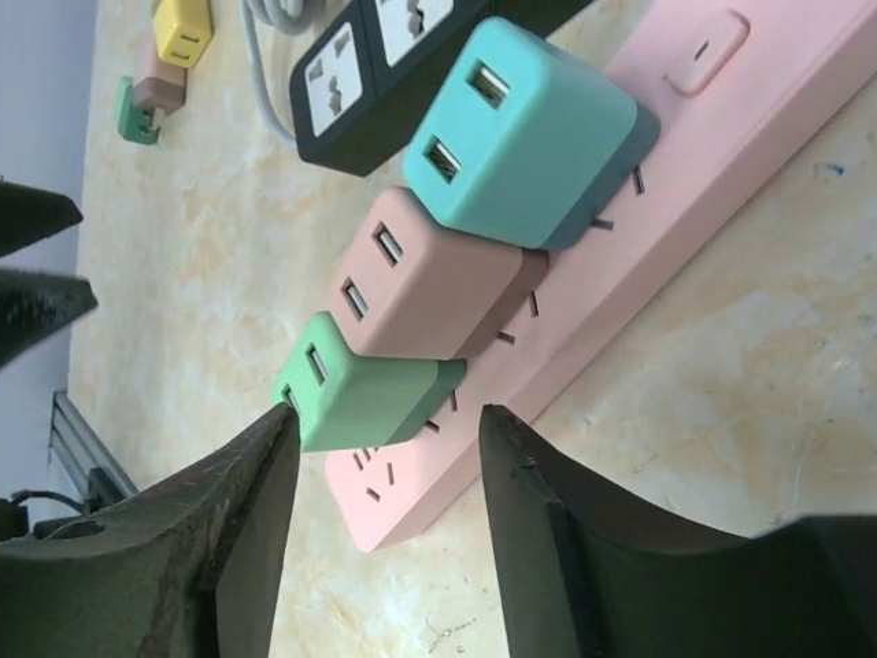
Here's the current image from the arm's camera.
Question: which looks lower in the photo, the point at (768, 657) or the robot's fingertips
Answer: In the photo, the point at (768, 657) appears lower than the robot's fingertips.

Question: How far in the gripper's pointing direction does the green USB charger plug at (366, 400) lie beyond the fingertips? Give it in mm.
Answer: Around 13 mm to go.

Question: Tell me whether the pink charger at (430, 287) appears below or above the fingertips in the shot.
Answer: In the shot, the pink charger at (430, 287) is above the fingertips.

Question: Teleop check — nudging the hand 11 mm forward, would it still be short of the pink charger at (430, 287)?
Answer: Yep.

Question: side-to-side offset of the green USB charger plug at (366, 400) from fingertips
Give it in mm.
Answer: Close to 8 mm left.

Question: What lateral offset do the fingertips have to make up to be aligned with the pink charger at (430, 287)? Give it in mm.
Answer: From here, 9 mm right.

